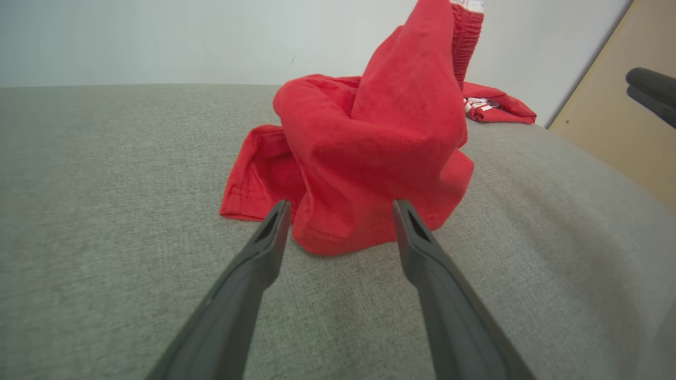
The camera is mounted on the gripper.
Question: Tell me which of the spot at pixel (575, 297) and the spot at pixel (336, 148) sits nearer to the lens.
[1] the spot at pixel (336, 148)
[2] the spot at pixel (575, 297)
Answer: [1]

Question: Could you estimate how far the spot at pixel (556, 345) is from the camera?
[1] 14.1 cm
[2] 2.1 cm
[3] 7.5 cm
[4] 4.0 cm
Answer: [1]

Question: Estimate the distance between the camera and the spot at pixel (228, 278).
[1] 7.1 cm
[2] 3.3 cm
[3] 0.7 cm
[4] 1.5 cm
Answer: [1]

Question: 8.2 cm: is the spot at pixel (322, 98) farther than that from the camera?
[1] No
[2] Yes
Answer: [2]

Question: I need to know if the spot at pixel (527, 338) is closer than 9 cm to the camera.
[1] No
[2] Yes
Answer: [1]

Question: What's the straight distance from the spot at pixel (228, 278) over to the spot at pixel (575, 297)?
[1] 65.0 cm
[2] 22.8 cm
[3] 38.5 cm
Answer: [2]

